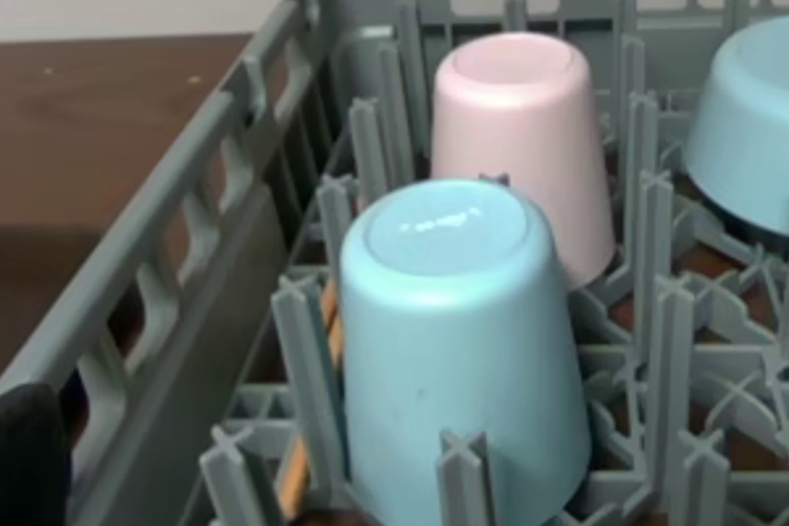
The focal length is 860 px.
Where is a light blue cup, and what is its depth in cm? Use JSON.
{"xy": [453, 293], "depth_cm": 20.7}
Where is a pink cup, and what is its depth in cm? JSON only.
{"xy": [516, 130], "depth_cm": 29.5}
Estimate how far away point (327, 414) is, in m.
0.253
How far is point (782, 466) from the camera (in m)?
0.272
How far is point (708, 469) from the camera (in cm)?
18.1
